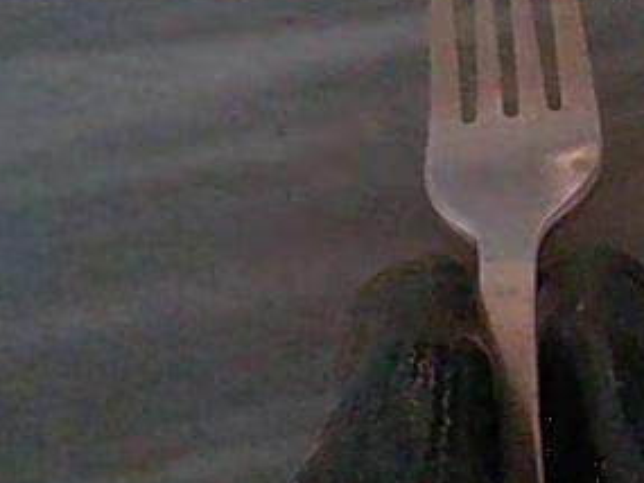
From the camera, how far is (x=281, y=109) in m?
0.140

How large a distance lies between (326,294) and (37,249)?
0.136 feet

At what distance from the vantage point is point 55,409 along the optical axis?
0.108 meters

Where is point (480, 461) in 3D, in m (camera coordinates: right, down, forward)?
(0.012, 0.016, 0.065)

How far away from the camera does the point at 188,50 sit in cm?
15.6

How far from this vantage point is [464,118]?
0.416ft

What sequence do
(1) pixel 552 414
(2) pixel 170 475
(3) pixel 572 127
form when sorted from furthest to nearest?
(3) pixel 572 127, (2) pixel 170 475, (1) pixel 552 414

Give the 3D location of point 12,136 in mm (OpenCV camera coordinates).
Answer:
(-46, -16, 145)

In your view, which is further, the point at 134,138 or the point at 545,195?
the point at 134,138

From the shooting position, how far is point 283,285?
4.52 inches

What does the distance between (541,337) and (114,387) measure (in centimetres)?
5.1

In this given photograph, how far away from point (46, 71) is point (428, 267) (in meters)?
0.085

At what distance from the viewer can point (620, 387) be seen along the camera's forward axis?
6.8cm

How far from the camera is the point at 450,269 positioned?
0.335ft

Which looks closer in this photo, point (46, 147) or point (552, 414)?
point (552, 414)

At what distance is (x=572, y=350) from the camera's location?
7.5cm

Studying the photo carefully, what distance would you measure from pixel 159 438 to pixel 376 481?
4.3 cm

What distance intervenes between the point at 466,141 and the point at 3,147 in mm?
70

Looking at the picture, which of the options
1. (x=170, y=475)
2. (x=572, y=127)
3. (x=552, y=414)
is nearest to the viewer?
(x=552, y=414)

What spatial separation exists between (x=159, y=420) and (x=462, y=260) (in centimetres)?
4.0

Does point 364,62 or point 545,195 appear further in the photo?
point 364,62

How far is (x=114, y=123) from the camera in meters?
0.144

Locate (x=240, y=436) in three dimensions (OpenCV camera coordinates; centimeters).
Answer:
(-0.8, 2.1, 10.0)
